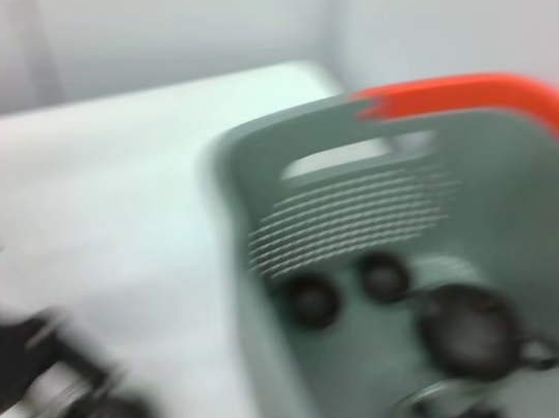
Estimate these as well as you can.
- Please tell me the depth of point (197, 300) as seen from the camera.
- Around 51.8 cm
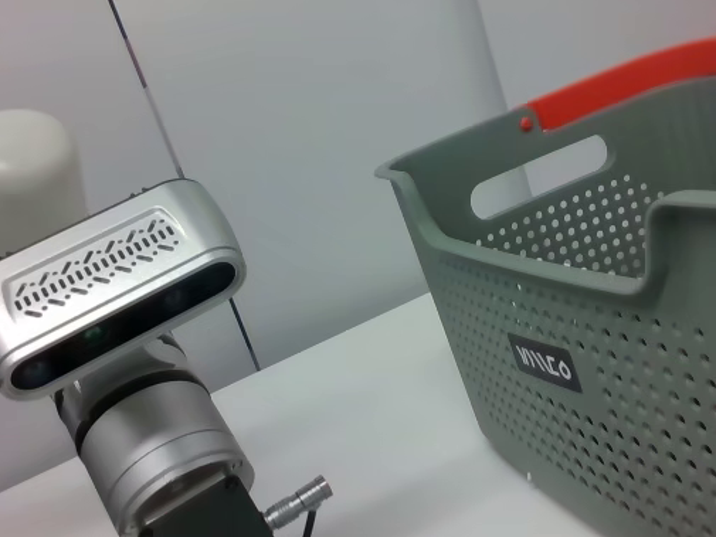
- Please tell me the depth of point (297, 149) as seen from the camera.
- Around 86.6 cm
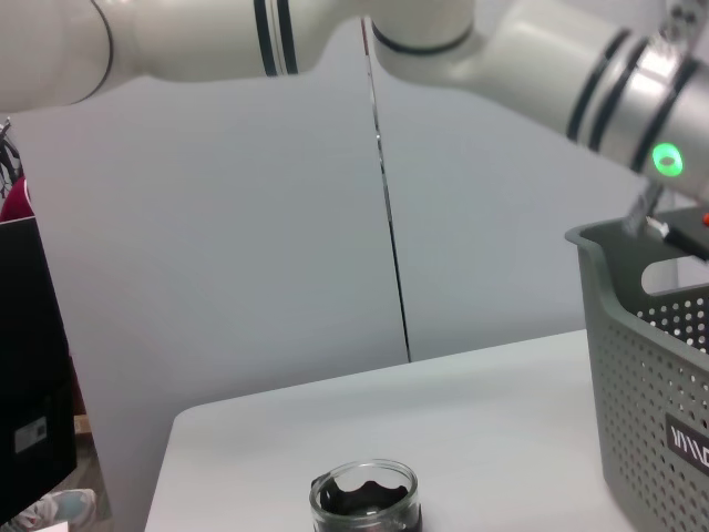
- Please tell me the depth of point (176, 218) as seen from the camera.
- Around 77.2 cm
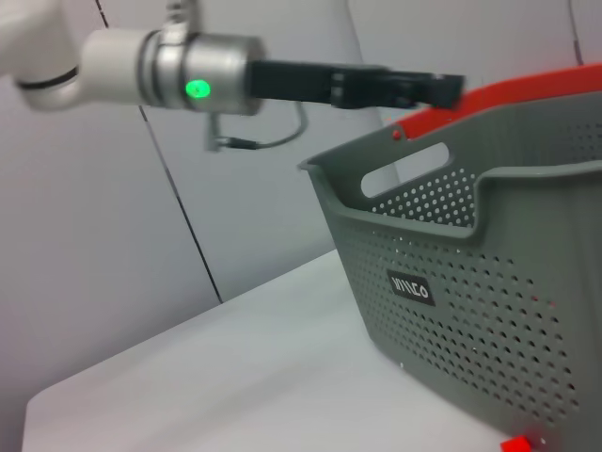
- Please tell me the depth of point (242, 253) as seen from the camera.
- Around 89.0 cm
